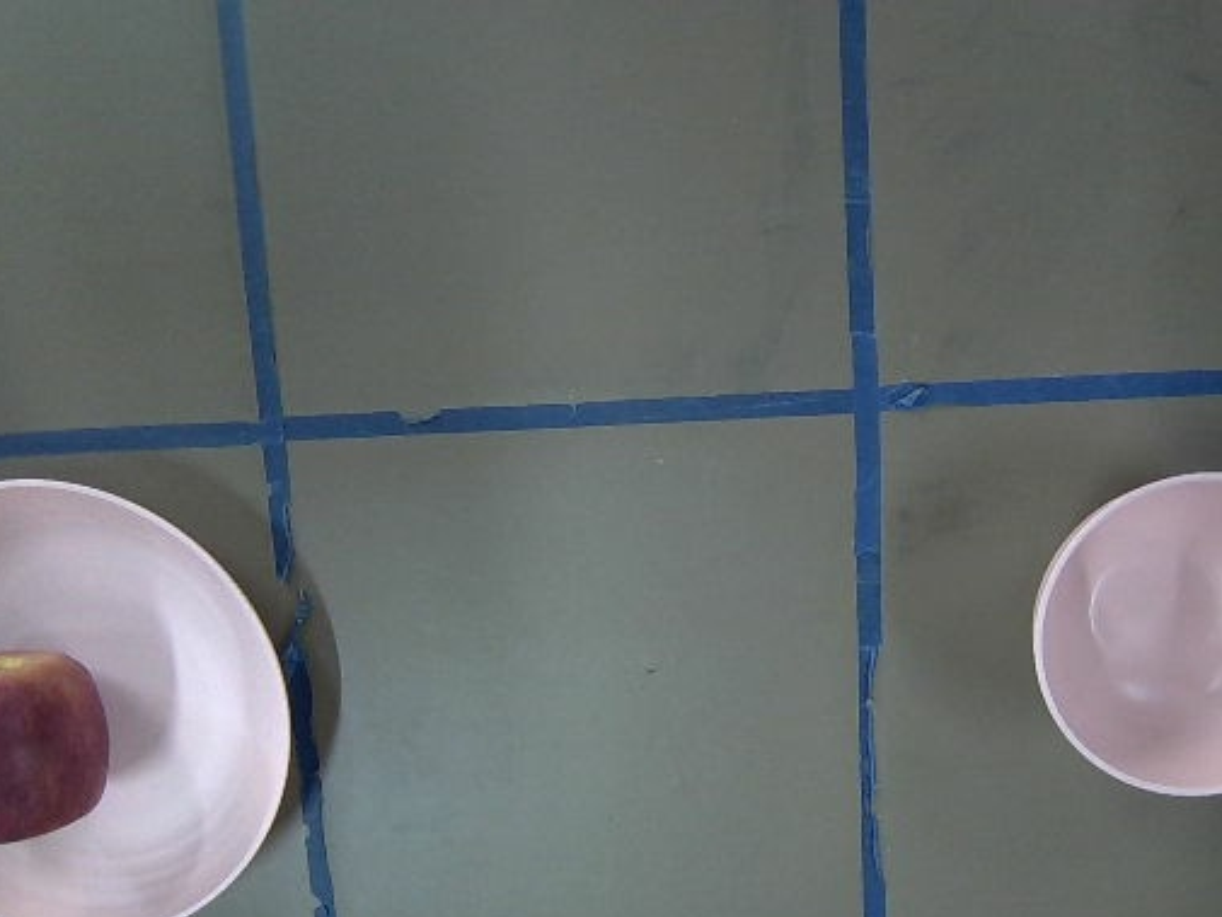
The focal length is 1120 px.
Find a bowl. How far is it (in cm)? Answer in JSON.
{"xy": [1201, 635], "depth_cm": 44.8}
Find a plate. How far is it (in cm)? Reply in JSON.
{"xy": [153, 823], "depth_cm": 48.0}
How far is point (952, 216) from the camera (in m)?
0.429
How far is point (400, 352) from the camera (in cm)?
44.6
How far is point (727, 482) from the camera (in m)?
0.451
